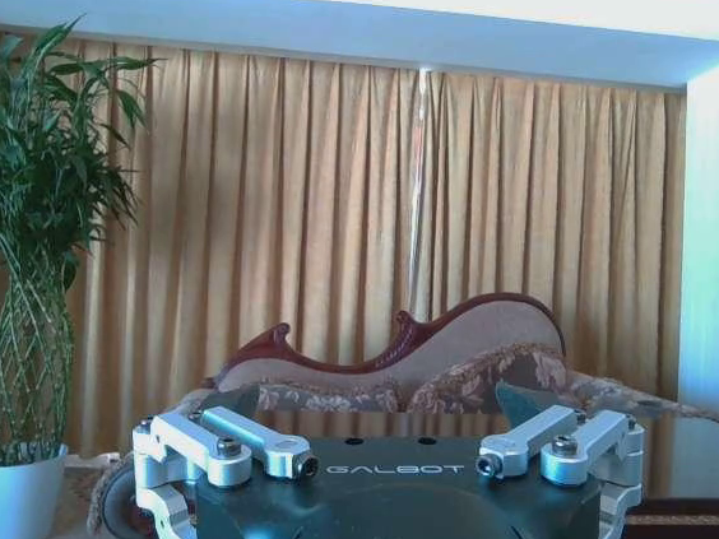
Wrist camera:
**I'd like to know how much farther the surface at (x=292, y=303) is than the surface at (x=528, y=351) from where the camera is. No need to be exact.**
0.7 m

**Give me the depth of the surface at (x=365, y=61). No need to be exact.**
2.9 m

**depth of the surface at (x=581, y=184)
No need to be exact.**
3.1 m

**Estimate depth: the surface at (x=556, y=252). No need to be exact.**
3.1 m

